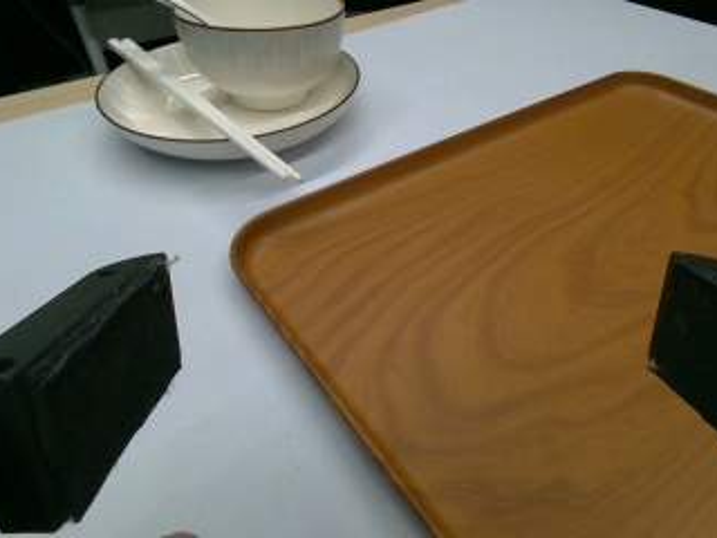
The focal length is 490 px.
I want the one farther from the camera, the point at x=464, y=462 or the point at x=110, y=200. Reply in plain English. The more distant is the point at x=110, y=200.
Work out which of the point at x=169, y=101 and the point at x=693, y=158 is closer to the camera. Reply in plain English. The closer one is the point at x=693, y=158.
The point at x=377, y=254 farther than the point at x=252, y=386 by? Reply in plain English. It's 1.9 inches deeper.
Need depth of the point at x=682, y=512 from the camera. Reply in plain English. The camera is 6.3 inches from the point at x=682, y=512.
